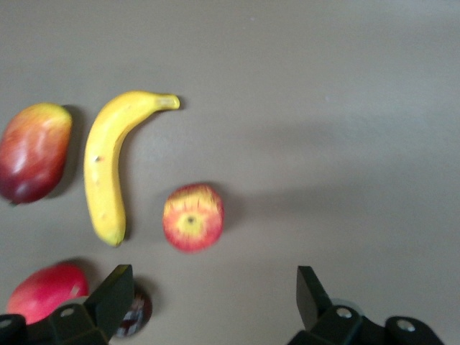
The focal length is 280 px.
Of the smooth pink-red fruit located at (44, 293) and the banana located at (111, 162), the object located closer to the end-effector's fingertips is the banana.
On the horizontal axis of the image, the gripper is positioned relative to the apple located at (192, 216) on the right.
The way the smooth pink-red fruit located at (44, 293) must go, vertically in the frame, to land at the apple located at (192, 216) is up.
